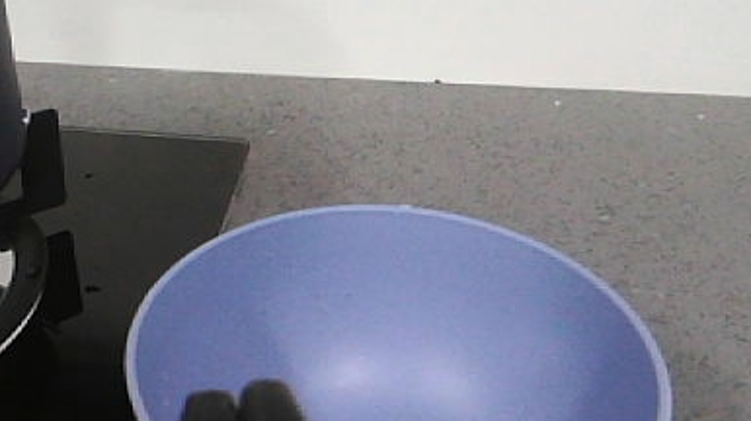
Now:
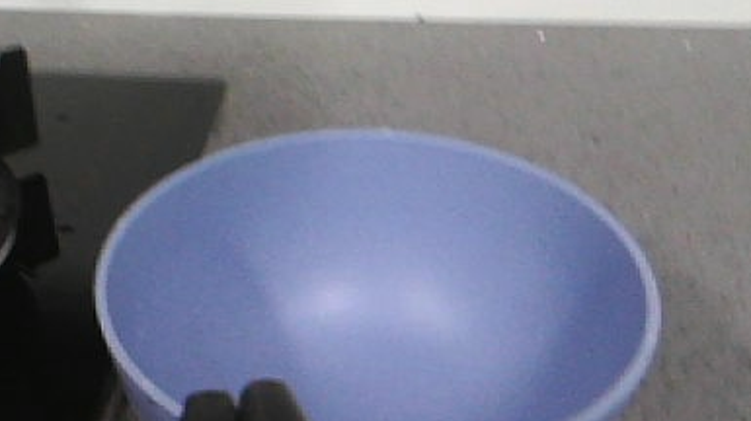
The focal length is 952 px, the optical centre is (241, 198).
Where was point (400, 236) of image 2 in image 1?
[418, 310]
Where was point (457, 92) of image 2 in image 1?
[475, 159]
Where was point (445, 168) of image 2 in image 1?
[464, 246]
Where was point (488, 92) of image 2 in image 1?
[505, 160]
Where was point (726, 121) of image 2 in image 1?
[740, 197]
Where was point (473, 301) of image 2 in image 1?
[488, 376]
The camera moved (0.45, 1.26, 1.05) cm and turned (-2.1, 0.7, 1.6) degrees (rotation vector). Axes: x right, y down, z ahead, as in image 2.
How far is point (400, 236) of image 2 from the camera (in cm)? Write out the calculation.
In image 1: (418, 310)
Lens distortion: small
With the camera's turn undone = (418, 310) rotated by (2.1, -0.7, -1.6) degrees = (408, 270)
Parallax in y = 270 - 236 = 34 px
Pixels from centre = 270 - 198 = 72 px
Depth = (focal length × move down - pixels from centre × move ahead) / parallax = (952 × 1.26 - 72 × 1.05) / 34 = (1199.52 - 75.6) / 34 = 1123.92 / 34 = 33.1 cm
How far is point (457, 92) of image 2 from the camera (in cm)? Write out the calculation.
In image 1: (475, 159)
Lens distortion: small
With the camera's turn undone = (475, 159) rotated by (2.1, -0.7, -1.6) degrees = (462, 118)
Parallax in y = 118 - 92 = 26 px
Pixels from centre = 118 - 198 = -80 px
Depth = (focal length × move down - pixels from centre × move ahead) / parallax = (952 × 1.26 - (-80) × 1.05) / 26 = (1199.52 - (-84)) / 26 = 1283.52 / 26 = 49.4 cm
